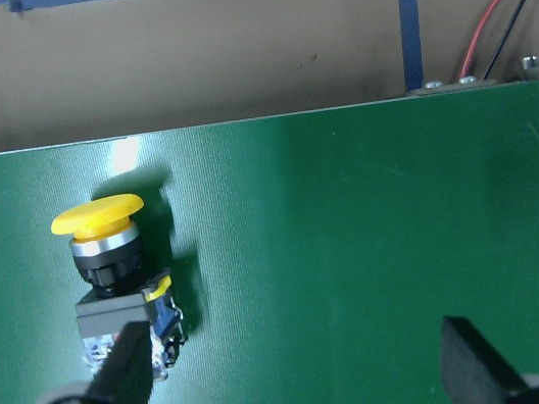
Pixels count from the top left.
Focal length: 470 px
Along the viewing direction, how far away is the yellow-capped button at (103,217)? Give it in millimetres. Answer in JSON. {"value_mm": 206}
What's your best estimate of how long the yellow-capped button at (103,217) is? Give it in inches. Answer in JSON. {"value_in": 1.6}
